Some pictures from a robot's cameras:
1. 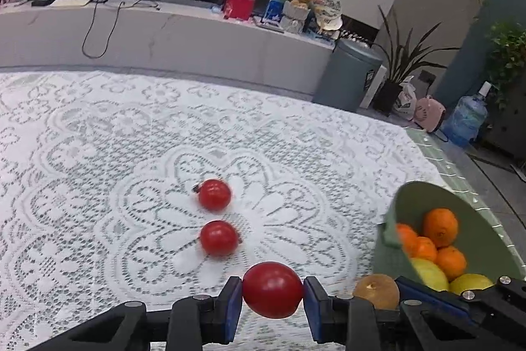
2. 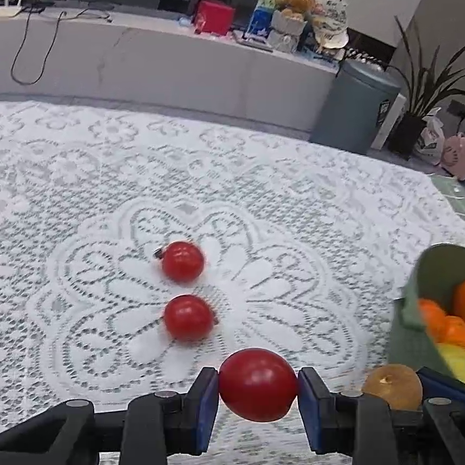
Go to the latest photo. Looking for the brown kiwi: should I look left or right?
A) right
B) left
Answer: A)
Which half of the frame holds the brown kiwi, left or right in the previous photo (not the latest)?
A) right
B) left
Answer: A)
